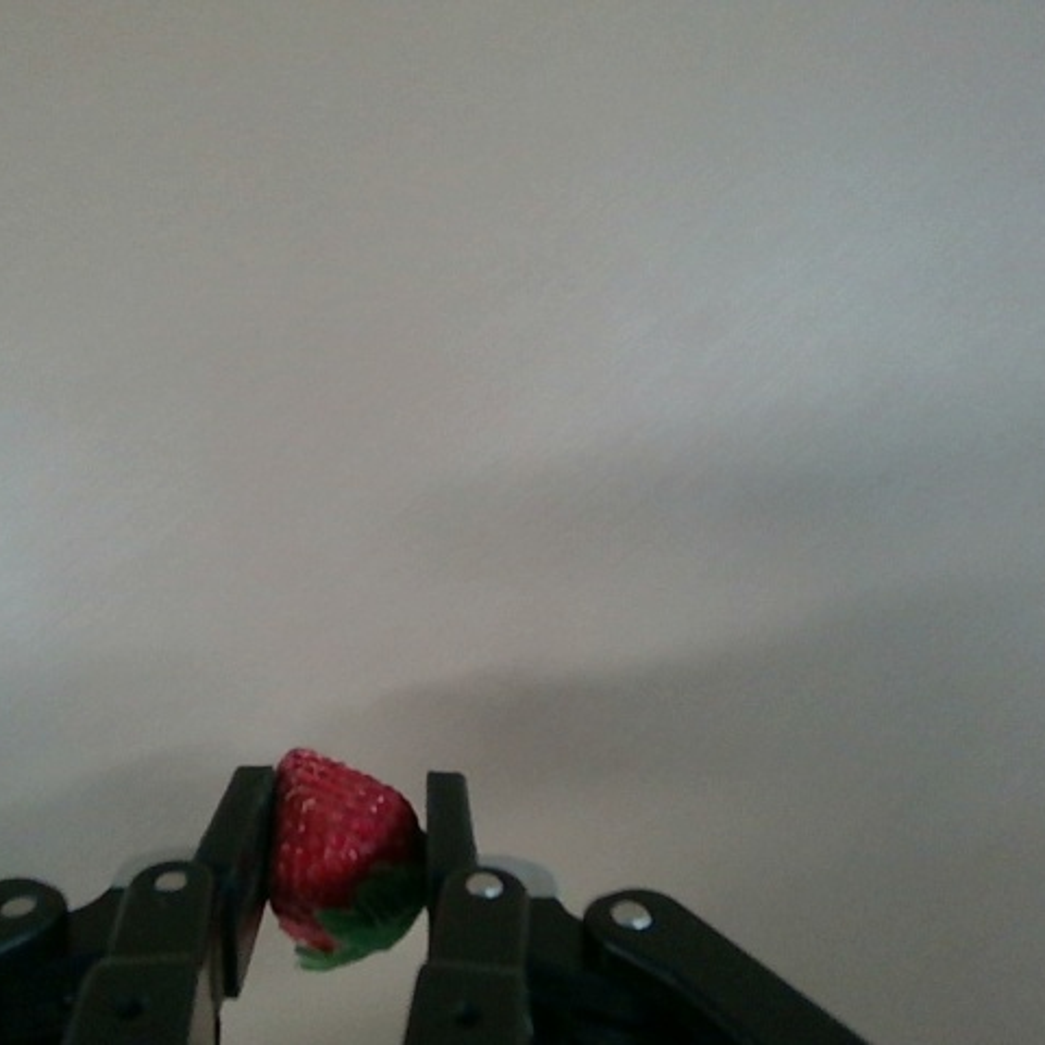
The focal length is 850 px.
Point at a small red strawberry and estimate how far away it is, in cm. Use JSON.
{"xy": [338, 843], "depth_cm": 13.6}
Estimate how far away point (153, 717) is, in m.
0.232
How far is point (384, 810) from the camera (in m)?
0.141
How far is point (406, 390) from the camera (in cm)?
23.4
